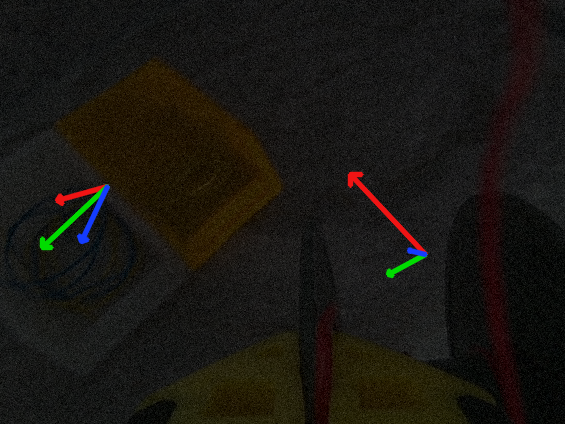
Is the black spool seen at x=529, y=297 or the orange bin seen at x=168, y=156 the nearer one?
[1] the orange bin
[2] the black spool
[2]
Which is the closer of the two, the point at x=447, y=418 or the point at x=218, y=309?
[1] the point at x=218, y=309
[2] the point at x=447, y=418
[2]
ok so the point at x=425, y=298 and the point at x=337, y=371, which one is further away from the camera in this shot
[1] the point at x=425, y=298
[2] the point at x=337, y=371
[1]
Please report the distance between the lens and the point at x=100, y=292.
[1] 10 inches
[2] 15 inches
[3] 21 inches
[2]
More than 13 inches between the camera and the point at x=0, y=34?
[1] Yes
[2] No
[1]
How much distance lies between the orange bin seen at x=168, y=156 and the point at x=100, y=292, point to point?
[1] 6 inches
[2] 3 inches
[1]
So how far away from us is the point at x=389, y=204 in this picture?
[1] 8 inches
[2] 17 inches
[2]
